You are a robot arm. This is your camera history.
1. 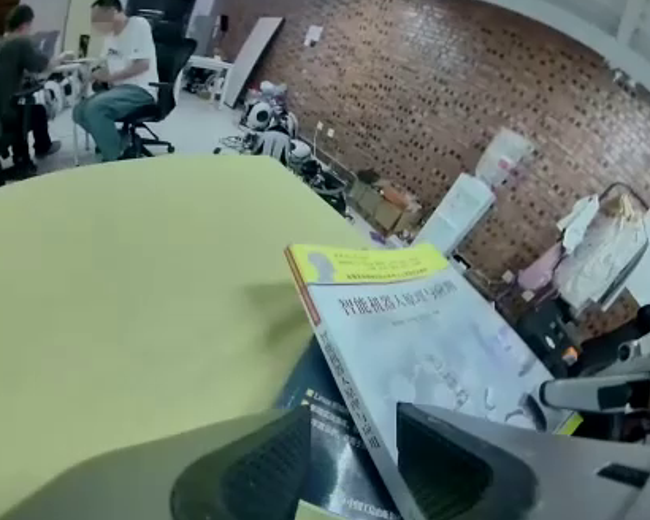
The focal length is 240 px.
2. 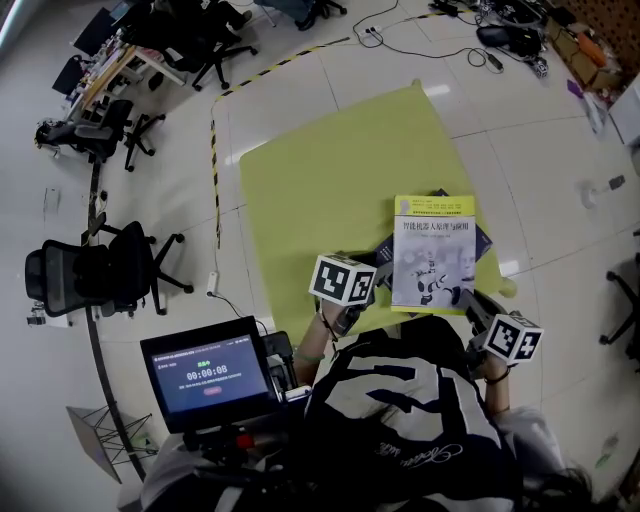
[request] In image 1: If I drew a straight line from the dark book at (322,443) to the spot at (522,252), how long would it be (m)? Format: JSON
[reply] {"result_m": 2.37}
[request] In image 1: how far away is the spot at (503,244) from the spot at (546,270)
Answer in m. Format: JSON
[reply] {"result_m": 0.61}
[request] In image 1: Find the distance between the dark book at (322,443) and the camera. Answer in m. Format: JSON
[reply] {"result_m": 0.11}
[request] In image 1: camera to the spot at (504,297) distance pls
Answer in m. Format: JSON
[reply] {"result_m": 1.60}
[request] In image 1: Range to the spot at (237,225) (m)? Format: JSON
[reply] {"result_m": 0.29}
